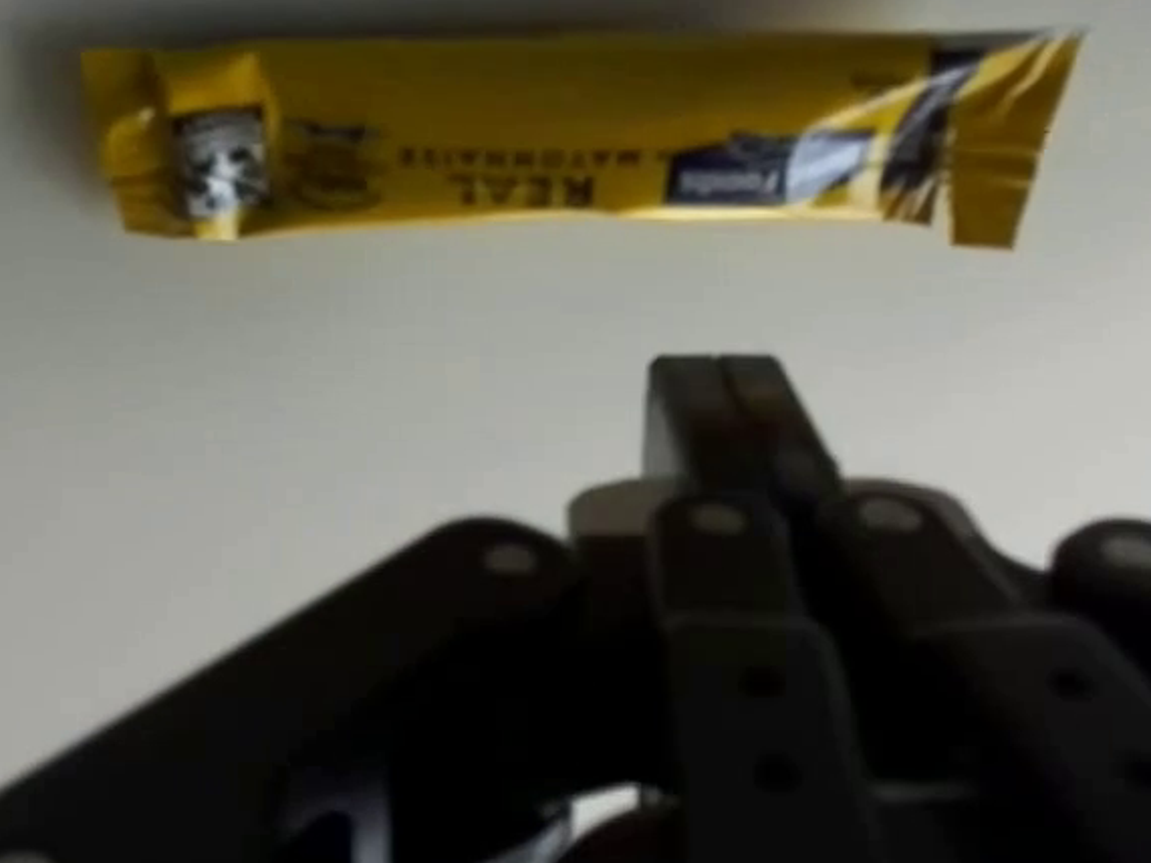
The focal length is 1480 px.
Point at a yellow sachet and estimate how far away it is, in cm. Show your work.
Location: (650, 126)
Opposite edges: (98, 144), (1043, 139)
Apparent size = sqrt((1043 - 98)**2 + (144 - 139)**2) = 945 px
True size ~ 10.7 cm
Depth = focal length * true size / apparent size = 1480 * 10.7 / 945 = 16.8 cm
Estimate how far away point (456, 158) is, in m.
0.163
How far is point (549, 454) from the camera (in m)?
0.227
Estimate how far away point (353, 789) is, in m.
0.102
